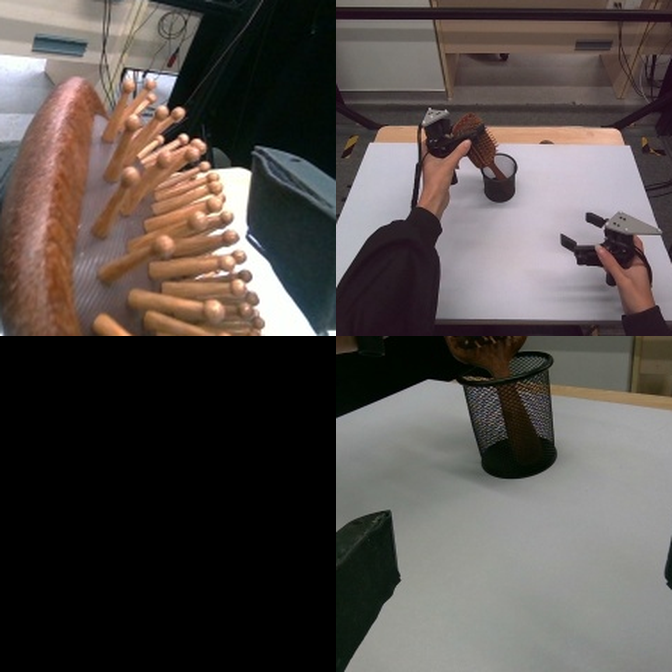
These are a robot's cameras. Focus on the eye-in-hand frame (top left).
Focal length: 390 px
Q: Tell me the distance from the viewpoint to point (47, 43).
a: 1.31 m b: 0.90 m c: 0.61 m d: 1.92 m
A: a
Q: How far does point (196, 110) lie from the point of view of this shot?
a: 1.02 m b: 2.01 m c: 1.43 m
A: c
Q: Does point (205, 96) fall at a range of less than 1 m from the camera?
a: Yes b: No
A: b
